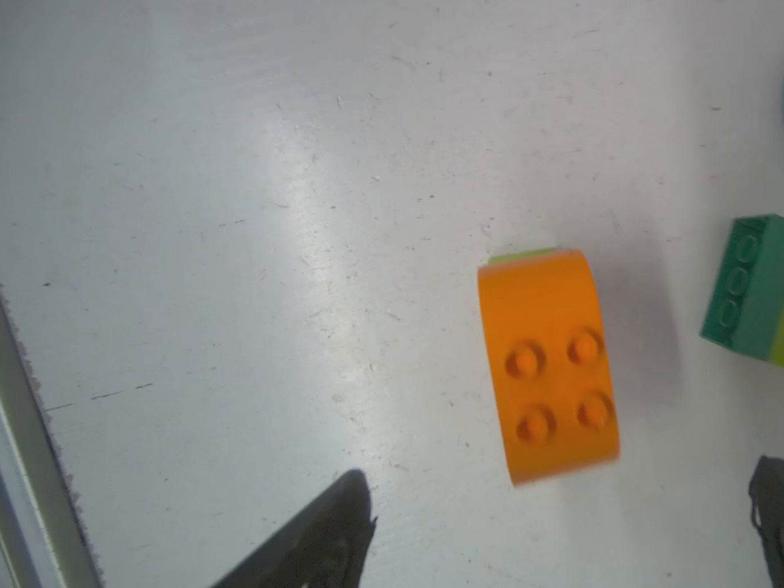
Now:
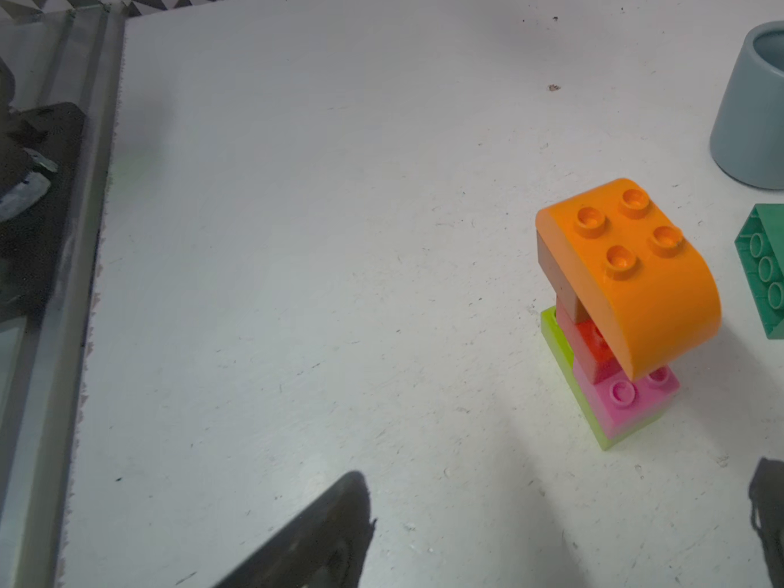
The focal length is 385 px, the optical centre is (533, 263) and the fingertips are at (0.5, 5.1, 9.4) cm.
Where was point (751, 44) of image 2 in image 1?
out of view
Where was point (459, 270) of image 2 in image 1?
[414, 150]
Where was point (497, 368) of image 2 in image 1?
[435, 284]
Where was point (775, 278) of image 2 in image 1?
[737, 296]
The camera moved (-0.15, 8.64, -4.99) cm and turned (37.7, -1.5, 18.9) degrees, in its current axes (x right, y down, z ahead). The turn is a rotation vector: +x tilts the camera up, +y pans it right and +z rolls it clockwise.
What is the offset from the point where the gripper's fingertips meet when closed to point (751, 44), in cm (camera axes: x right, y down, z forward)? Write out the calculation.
Match in image 1: out of view, so can't triangulate
Depth by eye ≈ 22.8 cm
Right of the camera ≈ 12.8 cm
Down from the camera ≈ -12.2 cm
Offset = (right, down, depth) - fingertips = (12.8, -12.2, 22.8) - (0.5, 5.1, 9.4) = (12.3, -17.3, 13.4) cm
Between the fingers? no
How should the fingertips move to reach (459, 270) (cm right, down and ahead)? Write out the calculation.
Match in image 1: (414, 150)
Lens distortion: small
Without the rotation = (414, 150) rotated by (-37.7, 1.5, -18.9) degrees = (431, 456)
Shift in y = 456 - 270 = 186 px
Pixels from centre = 456 - 263 = 193 px
Depth = (focal length * move down - pixels from centre * move ahead) / shift = (385 * 8.64 - 193 * (-4.99)) / 186 = (3326.4 - (-963.07)) / 186 = 4289.47 / 186 = 23.1 cm
Right of the camera = (x - centre x) * depth / focal length = (459 - 533) * 23.1 / 385 = -4.4 cm
Down from the camera = (y - centre y) * depth / focal length = (270 - 263) * 23.1 / 385 = 0.4 cm
Offset = (right, down, depth) - fingertips = (-4.4, 0.4, 23.1) - (0.5, 5.1, 9.4) = (-4.9, -4.7, 13.7) cm
Between the fingers? no
